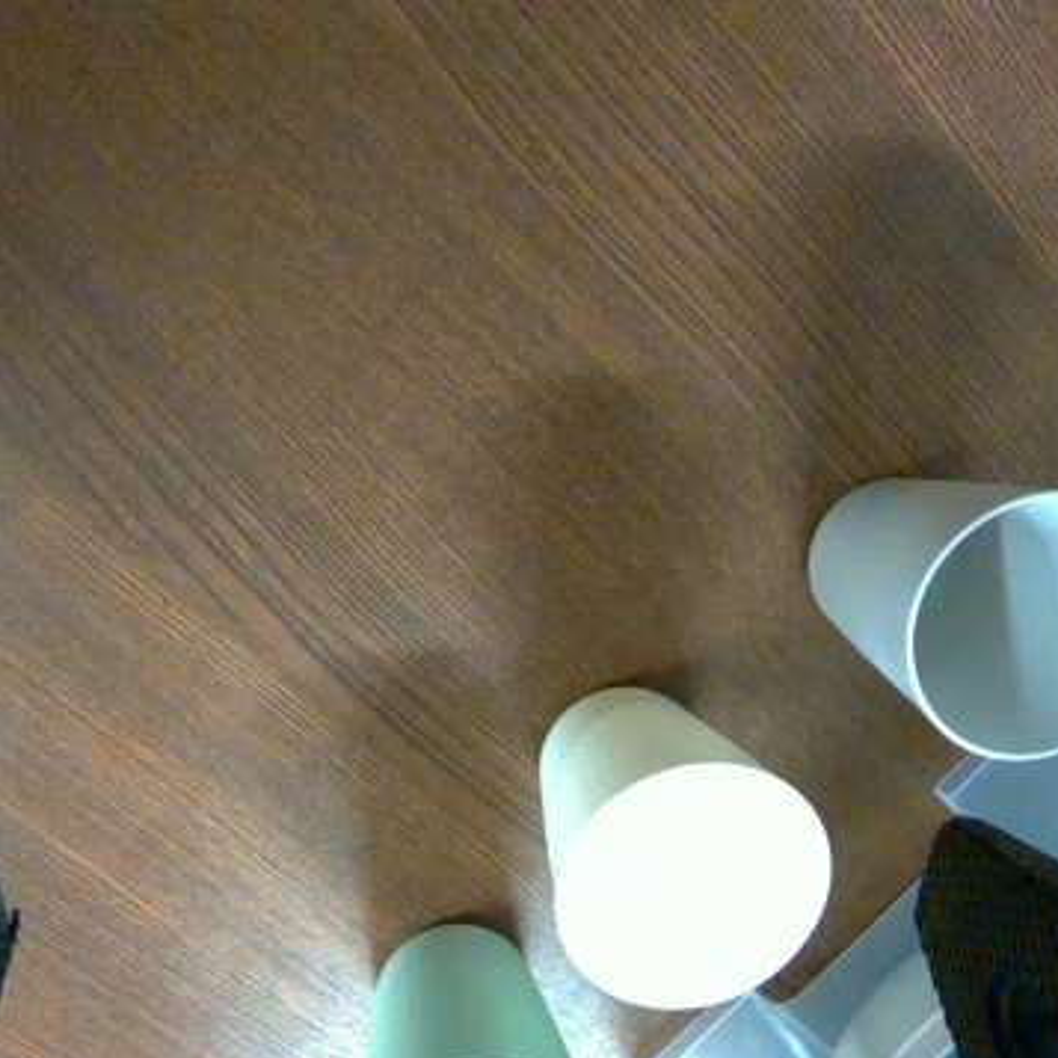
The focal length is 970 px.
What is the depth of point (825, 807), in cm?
36.1
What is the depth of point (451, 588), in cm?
32.6
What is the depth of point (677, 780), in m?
0.26
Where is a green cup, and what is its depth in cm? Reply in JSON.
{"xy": [460, 1012], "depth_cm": 29.6}
